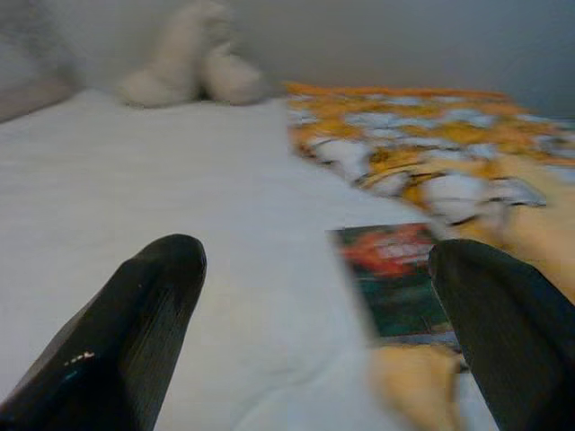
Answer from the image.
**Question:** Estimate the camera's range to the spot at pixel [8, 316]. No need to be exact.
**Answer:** 37 cm

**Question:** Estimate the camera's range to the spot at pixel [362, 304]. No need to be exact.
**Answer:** 37 cm

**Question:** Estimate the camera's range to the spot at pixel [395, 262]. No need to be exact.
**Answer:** 43 cm

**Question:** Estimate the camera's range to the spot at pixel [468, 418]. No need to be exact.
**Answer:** 27 cm

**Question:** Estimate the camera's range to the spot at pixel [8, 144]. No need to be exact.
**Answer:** 83 cm

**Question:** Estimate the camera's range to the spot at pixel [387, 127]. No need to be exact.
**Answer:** 92 cm

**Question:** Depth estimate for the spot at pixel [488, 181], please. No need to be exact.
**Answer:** 49 cm

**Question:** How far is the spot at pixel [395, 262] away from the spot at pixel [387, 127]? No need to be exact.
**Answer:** 58 cm

